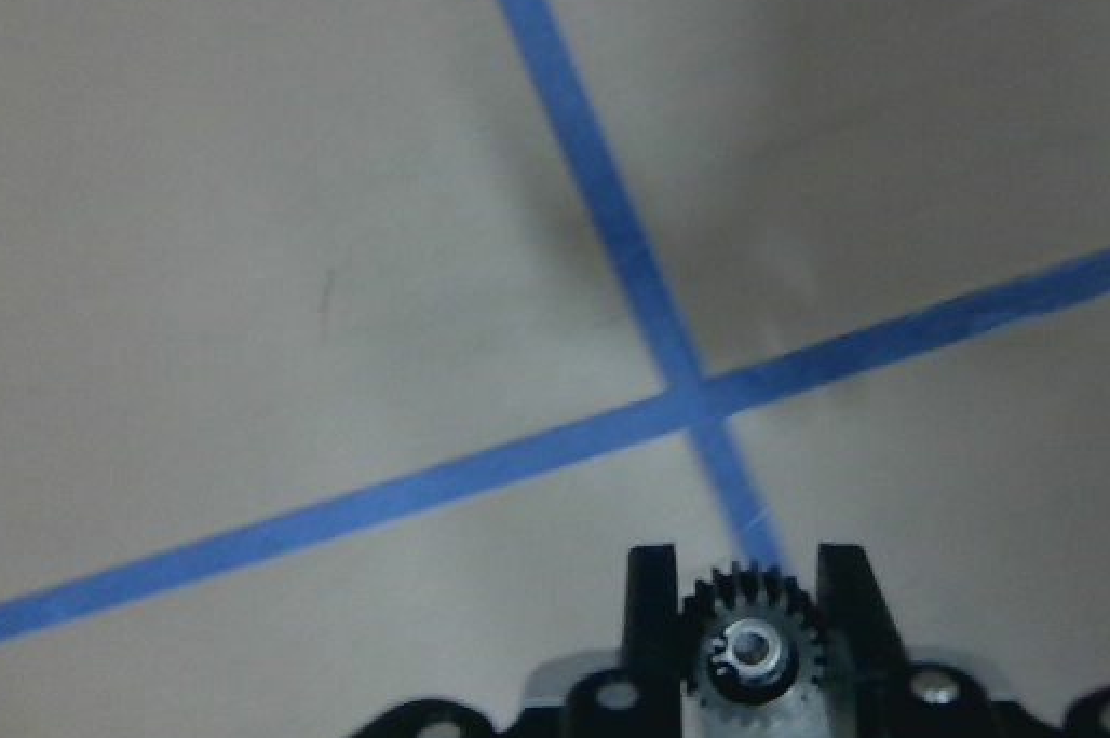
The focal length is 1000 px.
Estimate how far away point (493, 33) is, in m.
0.217
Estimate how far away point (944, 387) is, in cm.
22.6
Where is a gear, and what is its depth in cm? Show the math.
Pixel: (752, 626)
Edge pixels: (748, 567), (759, 720)
Apparent span = sqrt((759 - 748)^2 + (720 - 567)^2) = 153 px
Physical span: about 2.2 cm
Distance from the camera = focal length * physical span / apparent span = 1000 * 2.2 / 153 = 14.4 cm
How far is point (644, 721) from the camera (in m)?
0.108
